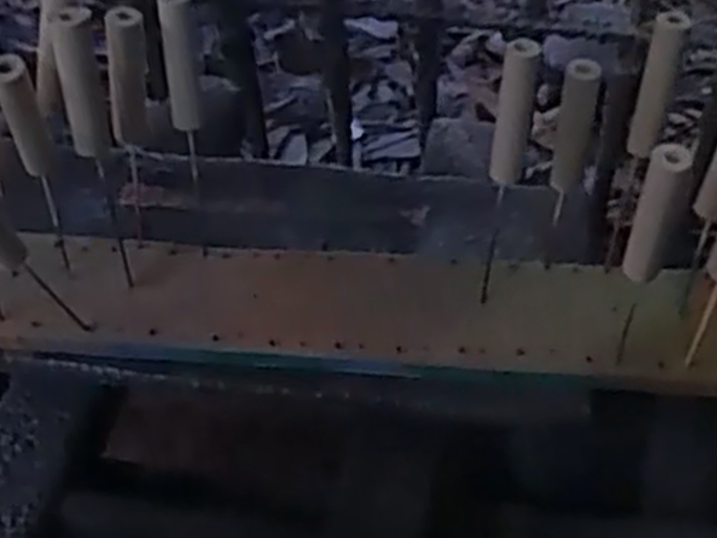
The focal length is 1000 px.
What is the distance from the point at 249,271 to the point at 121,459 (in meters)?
0.148

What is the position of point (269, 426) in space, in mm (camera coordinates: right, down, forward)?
(-55, 98, 620)

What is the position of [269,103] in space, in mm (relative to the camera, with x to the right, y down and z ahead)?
(-203, -378, 2288)

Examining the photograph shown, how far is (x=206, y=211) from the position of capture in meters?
0.745

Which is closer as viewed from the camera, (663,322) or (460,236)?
(663,322)

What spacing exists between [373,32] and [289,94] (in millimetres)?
376

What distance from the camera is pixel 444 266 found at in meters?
0.669

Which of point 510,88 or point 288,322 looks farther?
point 288,322

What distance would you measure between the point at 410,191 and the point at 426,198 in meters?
0.015

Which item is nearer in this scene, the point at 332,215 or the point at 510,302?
the point at 510,302

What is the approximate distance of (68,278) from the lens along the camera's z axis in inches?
25.65

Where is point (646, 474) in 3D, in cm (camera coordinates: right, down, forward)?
(20.8, 14.8, 71.3)

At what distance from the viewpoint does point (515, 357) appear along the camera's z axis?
0.606 meters

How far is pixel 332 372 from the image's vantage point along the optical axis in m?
0.611

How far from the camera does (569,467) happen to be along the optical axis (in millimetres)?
701

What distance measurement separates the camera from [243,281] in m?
0.651

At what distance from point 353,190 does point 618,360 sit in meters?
0.248

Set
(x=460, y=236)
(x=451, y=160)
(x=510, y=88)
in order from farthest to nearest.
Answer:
(x=451, y=160), (x=460, y=236), (x=510, y=88)

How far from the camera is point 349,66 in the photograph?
240.0cm

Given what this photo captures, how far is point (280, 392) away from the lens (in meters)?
0.614

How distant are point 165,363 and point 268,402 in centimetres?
6.9

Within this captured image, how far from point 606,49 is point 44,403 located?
0.731 metres

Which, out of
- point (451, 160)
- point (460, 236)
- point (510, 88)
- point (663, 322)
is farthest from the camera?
point (451, 160)
